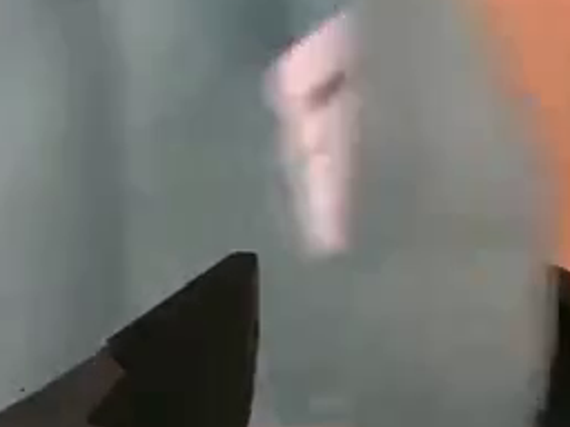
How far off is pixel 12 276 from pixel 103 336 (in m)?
0.018

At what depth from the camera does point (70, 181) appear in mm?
124

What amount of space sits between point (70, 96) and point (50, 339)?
4.1 centimetres

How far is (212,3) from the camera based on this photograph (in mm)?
130

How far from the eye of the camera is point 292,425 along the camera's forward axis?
13.8cm

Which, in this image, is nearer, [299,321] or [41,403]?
[41,403]

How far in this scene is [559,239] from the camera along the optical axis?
0.156 m

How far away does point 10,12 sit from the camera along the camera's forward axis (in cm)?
11.8

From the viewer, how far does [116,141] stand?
12.7 cm

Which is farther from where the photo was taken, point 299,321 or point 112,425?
point 299,321

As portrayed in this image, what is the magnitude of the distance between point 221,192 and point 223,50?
0.086ft

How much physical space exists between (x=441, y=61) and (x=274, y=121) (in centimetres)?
3.8

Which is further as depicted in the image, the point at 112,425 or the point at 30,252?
the point at 30,252

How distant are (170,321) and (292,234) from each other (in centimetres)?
5.7

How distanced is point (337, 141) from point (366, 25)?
0.024m

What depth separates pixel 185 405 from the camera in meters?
0.070

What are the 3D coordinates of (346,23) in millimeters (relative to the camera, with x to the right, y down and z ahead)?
(12, -37, 138)

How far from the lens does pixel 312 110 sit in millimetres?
137

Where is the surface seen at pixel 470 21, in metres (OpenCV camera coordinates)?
(0.039, -0.041, 0.148)

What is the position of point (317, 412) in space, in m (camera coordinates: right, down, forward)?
(0.006, 0.037, 0.139)

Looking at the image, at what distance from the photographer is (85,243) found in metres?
0.125
